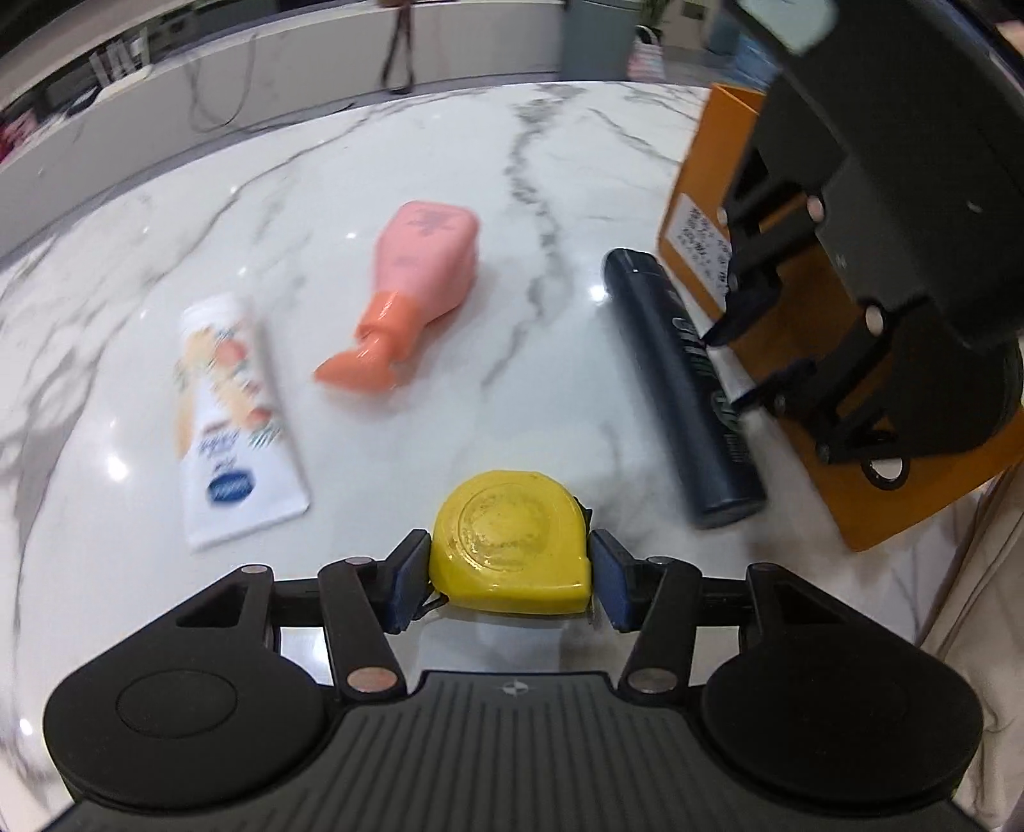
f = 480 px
depth from camera for the orange box
Answer in mm. Roughly is fine. 184
Guess how far the white tube is from the lens. Answer in mm. Roughly is fine. 176
From the camera's point of view, is the yellow tape measure or the counter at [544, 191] farther away? counter
Determine whether the yellow tape measure is narrower than 100 millimetres. Yes
How much is the distance from the orange box at [843, 493] to the white tube at [231, 422]? Answer in mm. Roughly is fine. 275
